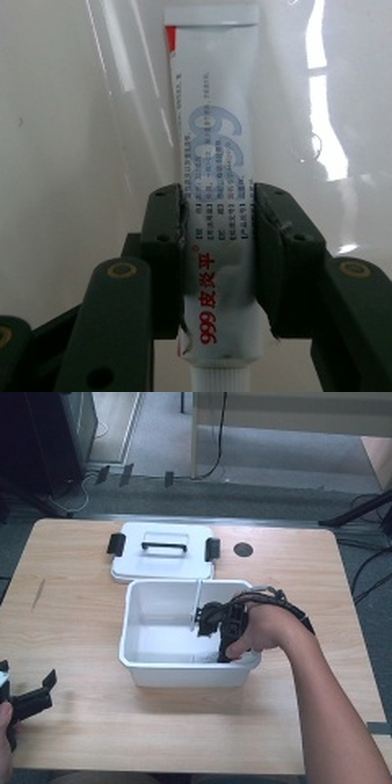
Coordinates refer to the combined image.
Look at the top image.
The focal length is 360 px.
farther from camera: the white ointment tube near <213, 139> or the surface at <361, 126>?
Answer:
Farther: the surface at <361, 126>
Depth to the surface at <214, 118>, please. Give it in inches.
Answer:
Around 3.4 in.
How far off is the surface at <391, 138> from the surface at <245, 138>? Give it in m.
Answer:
Looks like 0.084 m.
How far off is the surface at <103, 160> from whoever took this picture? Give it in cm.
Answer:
14.9 cm or so.
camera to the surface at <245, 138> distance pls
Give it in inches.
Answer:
Depth: 3.4 in.
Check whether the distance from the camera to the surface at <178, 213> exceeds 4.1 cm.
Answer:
yes
